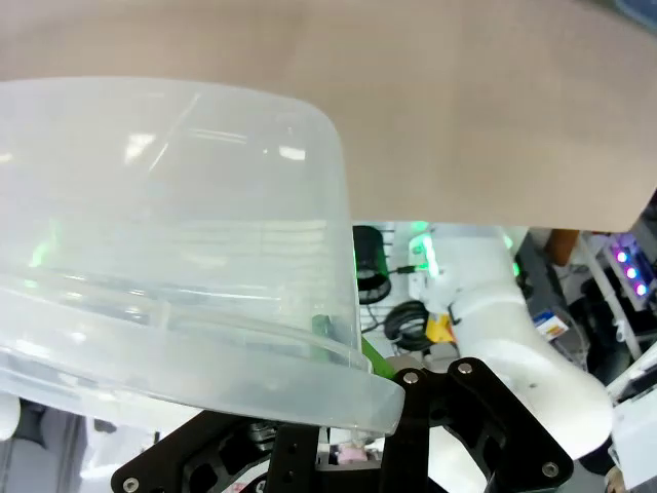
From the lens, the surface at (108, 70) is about 9.9 in away.
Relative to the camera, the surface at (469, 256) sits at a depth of 19.6 in.
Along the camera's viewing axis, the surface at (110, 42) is 9.2 in out.
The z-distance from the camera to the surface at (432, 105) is 11.5 in.
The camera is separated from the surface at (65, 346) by 2.8 in.
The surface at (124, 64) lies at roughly 9.8 in from the camera.
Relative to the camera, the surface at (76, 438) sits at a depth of 84.6 in.
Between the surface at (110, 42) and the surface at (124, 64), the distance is 1.0 in.
